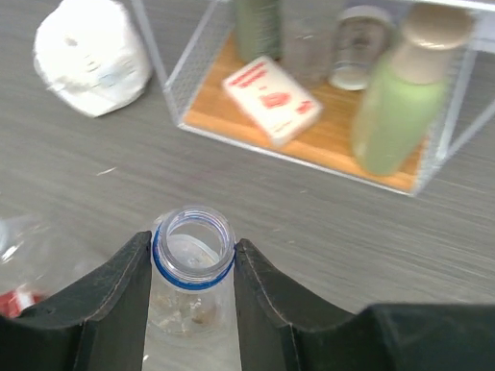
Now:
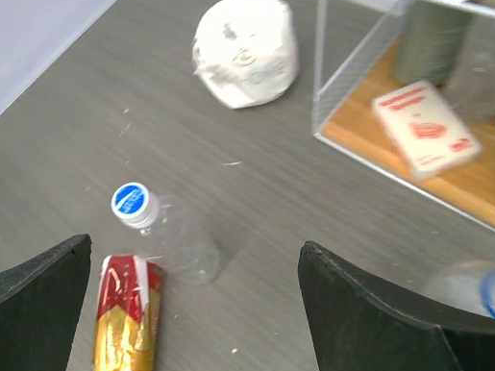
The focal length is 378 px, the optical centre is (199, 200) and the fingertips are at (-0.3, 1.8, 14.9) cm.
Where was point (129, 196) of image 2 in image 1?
out of view
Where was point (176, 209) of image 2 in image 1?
[34, 229]
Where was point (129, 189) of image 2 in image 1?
out of view
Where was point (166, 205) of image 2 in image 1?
[19, 227]
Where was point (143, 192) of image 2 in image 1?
out of view
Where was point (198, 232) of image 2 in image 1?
[70, 248]
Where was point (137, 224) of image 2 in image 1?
out of view
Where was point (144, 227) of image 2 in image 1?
out of view
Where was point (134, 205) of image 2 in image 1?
out of view
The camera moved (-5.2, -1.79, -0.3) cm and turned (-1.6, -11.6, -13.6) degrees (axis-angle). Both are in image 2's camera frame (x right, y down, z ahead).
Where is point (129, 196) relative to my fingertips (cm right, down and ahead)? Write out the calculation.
In image 1: out of view, so can't triangulate
Depth by eye ≈ 28.5 cm
Right of the camera = (x - centre x) · depth / focal length = (129 - 199) · 28.5 / 378 = -5.3 cm
Down from the camera = (y - centre y) · depth / focal length = (196 - 200) · 28.5 / 378 = -0.3 cm
Offset = (right, down, depth) - fingertips = (-5.3, -0.3, 28.5) - (-0.3, 1.8, 14.9) = (-5.0, -2.1, 13.6) cm
Between the fingers? no
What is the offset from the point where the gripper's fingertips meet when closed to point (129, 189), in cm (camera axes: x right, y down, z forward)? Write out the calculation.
In image 1: out of view, so can't triangulate
Depth by eye ≈ 28.7 cm
Right of the camera = (x - centre x) · depth / focal length = (129 - 199) · 28.7 / 378 = -5.3 cm
Down from the camera = (y - centre y) · depth / focal length = (189 - 200) · 28.7 / 378 = -0.8 cm
Offset = (right, down, depth) - fingertips = (-5.3, -0.8, 28.7) - (-0.3, 1.8, 14.9) = (-5.0, -2.6, 13.8) cm
Between the fingers? no
